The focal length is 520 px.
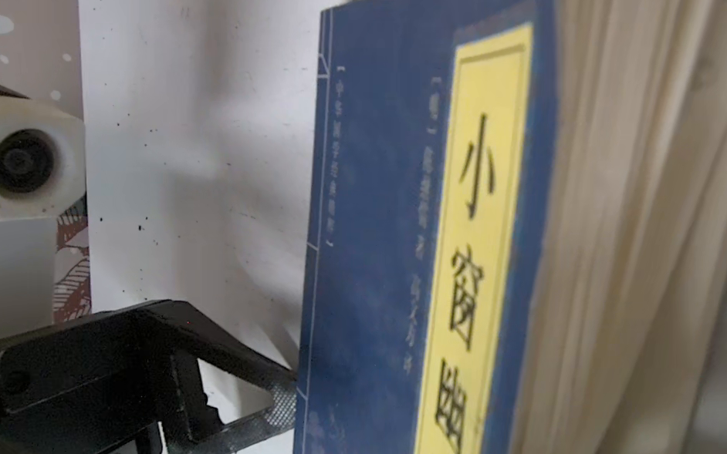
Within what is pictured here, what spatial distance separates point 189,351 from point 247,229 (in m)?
0.052

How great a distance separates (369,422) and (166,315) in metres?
0.122

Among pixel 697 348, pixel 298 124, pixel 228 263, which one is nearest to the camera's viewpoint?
pixel 697 348

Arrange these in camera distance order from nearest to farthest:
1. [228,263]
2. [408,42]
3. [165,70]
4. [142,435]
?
[408,42] → [142,435] → [228,263] → [165,70]

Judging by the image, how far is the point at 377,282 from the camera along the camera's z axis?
12.8 centimetres

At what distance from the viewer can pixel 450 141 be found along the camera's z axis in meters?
0.096

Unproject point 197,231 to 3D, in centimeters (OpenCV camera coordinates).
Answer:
(-8.1, 0.4, 29.0)

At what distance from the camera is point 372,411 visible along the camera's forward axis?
129 mm

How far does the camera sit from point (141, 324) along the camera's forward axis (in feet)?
0.734

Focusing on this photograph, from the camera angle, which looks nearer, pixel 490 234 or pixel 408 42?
pixel 490 234

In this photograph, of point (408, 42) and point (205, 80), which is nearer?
point (408, 42)

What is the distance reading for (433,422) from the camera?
0.316 feet

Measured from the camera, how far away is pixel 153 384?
0.227 m

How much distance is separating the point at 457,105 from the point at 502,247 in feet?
0.092

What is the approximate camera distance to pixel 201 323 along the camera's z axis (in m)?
0.221

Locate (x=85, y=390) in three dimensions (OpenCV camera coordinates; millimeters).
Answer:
(-97, 57, 209)

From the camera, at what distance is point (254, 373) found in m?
0.202

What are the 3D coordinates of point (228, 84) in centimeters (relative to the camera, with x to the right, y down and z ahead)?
(-5.4, -5.6, 24.7)

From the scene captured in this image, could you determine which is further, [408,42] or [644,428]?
[408,42]

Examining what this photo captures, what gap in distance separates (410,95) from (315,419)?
107 millimetres

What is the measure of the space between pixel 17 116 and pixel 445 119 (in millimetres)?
143

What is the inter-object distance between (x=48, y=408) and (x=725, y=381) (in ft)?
0.687

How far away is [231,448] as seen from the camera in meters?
0.212
